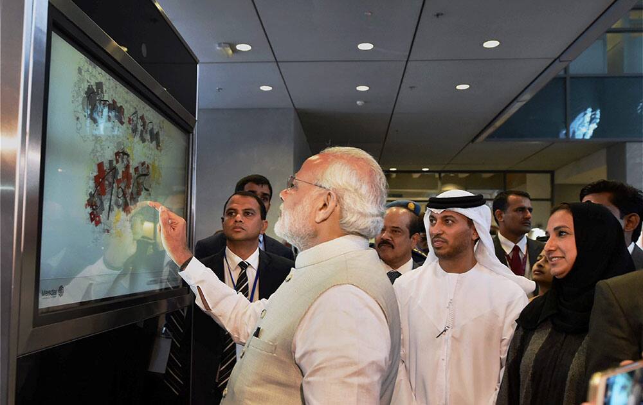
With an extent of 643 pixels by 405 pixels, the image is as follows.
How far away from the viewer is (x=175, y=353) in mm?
2447

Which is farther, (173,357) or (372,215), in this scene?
(173,357)

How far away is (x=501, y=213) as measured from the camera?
17.1 ft

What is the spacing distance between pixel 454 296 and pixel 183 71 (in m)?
1.63

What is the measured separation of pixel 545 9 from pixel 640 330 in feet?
13.6

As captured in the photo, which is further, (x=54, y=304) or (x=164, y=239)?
(x=164, y=239)

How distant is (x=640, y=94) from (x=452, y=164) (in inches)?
177

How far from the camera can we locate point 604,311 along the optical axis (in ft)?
5.78

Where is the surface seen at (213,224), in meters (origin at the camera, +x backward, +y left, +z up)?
(-8.18, 1.50, -0.30)

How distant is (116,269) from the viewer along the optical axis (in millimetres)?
1885

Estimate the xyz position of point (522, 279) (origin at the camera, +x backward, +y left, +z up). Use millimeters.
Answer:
(-3229, -1107, -423)

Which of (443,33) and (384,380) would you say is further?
(443,33)

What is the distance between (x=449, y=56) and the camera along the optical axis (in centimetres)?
631

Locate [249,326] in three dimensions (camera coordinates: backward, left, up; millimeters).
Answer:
(-2348, 290, -499)

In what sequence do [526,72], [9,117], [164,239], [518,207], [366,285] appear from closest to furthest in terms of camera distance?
[9,117] → [366,285] → [164,239] → [518,207] → [526,72]

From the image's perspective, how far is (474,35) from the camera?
5.71 metres

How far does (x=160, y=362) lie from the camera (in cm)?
229

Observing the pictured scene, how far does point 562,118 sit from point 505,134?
1.01m

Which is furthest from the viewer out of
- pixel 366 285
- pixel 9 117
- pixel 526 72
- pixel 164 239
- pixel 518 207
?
pixel 526 72

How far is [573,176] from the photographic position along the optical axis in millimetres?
12984

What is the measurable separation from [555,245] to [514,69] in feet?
16.3

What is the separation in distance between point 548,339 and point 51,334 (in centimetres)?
178

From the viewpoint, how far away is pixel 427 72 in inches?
270
